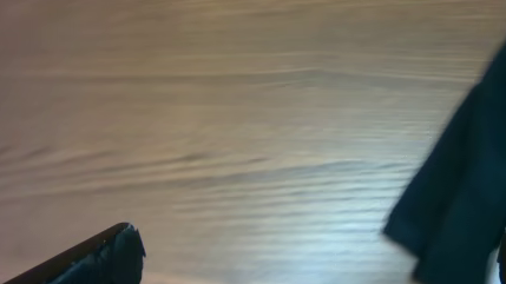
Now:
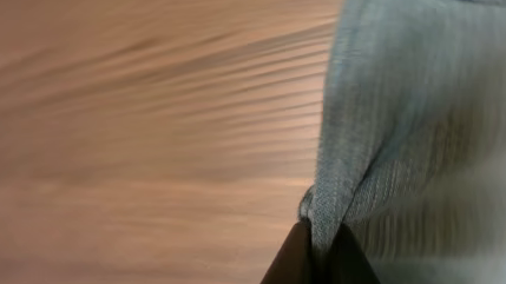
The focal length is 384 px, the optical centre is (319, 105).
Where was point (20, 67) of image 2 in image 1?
[86, 160]
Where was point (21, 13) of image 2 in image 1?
[103, 119]
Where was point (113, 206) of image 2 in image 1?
out of view
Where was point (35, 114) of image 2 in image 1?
[84, 201]
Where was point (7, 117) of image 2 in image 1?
[58, 200]
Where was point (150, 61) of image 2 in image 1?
[197, 171]
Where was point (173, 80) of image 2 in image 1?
[212, 188]
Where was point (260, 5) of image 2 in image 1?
[293, 140]
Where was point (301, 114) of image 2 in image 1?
[313, 230]
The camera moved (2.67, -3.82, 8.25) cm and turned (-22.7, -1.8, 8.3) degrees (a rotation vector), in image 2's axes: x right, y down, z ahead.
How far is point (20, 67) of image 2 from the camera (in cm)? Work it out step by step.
Same point in image 1: (86, 160)
Lens distortion: small
Without the rotation = (86, 160) rotated by (22.7, 1.8, -8.3) degrees = (100, 39)
Shift in x = 100 - 20 = 80 px
Pixels from centre = 100 - 319 = -219 px
Depth = (focal length * move right - pixels from centre * move ahead) / shift = (384 * 2.67 - (-219) * 8.25) / 80 = (1025.28 - (-1806.75)) / 80 = 2832.03 / 80 = 35.4 cm
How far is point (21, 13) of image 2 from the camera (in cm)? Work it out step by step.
Same point in image 1: (103, 119)
Lens distortion: small
Without the rotation = (103, 119) rotated by (22.7, 1.8, -8.3) degrees = (102, -5)
Shift in x = 102 - 21 = 81 px
Pixels from centre = 102 - 319 = -217 px
Depth = (focal length * move right - pixels from centre * move ahead) / shift = (384 * 2.67 - (-217) * 8.25) / 81 = (1025.28 - (-1790.25)) / 81 = 2815.53 / 81 = 34.8 cm
